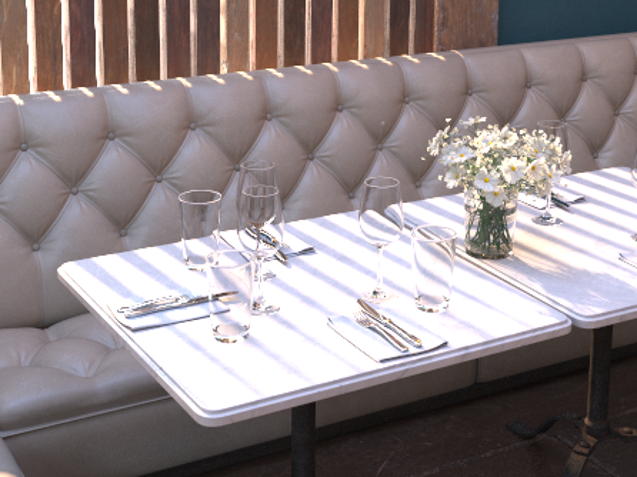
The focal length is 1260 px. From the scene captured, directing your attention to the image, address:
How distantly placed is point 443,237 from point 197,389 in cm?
61

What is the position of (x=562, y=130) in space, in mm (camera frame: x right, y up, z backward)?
(575, 252, -2955)

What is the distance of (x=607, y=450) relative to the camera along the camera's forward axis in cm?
340

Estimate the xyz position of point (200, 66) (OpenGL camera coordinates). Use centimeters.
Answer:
(-36, 52, -380)

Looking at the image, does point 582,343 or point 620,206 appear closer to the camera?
point 620,206

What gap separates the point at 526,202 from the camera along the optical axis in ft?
10.5

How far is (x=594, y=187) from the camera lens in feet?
10.9

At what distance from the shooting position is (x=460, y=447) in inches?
135

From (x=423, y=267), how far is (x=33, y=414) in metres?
1.05

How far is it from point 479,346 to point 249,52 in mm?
1719

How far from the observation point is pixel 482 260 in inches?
111

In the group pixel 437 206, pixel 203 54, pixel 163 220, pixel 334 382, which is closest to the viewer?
pixel 334 382

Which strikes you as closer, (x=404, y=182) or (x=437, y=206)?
(x=437, y=206)

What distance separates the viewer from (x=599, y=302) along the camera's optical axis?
8.50 feet

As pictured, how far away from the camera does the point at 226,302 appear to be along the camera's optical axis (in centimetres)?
237

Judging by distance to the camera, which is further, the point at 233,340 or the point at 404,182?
the point at 404,182

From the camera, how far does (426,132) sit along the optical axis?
3.93 m

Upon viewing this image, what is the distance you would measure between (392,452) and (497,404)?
1.32 ft

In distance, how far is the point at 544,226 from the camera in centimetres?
303

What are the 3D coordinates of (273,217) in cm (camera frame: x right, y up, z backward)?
(-9, 4, -247)

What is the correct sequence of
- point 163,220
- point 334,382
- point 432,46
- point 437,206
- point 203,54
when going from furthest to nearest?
point 432,46 > point 203,54 > point 163,220 > point 437,206 > point 334,382

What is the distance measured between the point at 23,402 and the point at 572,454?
4.25 ft

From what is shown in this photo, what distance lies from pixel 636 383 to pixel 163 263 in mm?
1635
